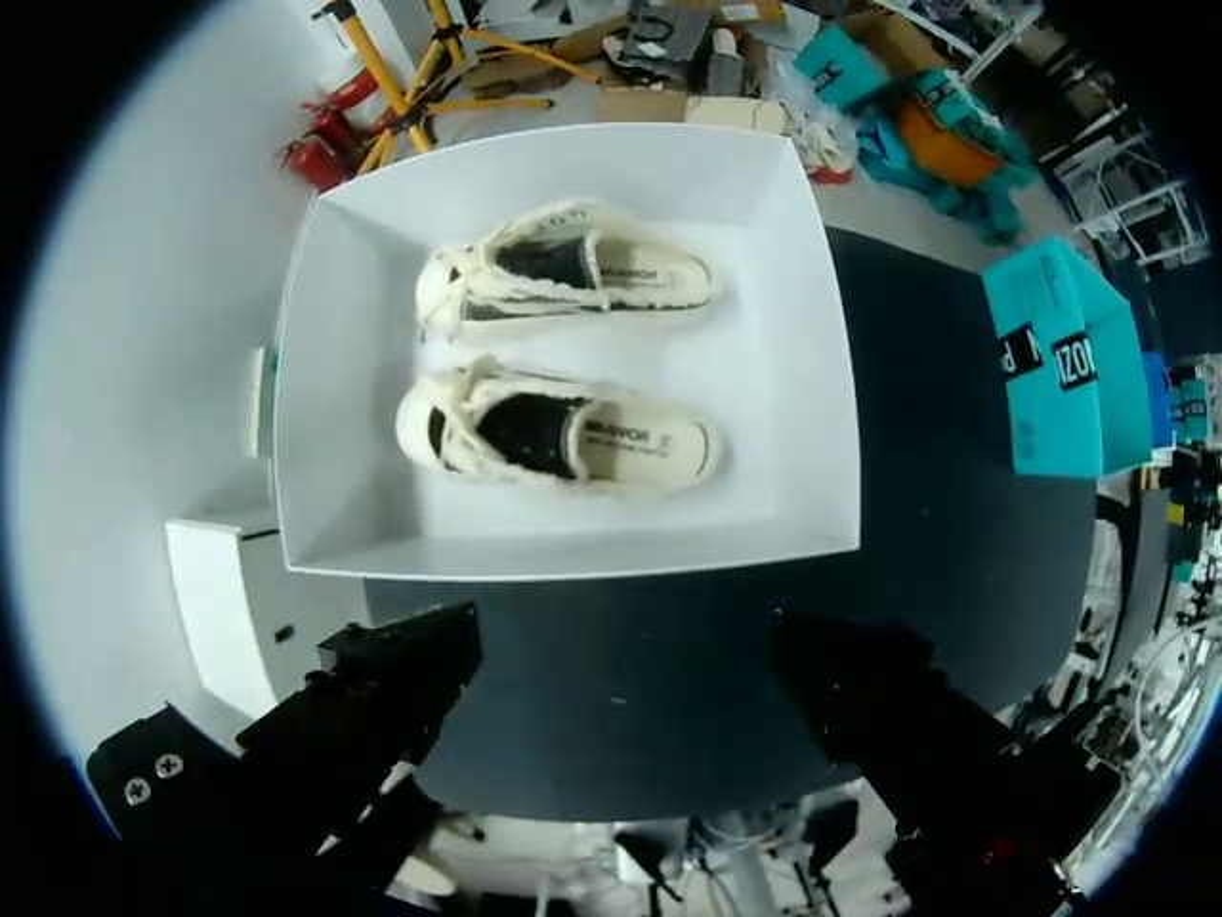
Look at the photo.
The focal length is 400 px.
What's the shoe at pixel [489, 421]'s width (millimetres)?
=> 70 mm
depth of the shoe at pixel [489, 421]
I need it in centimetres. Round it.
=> 28 cm
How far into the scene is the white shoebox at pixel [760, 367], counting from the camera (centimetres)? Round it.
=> 34 cm
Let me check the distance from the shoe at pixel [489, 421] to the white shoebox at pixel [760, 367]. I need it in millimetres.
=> 237 mm
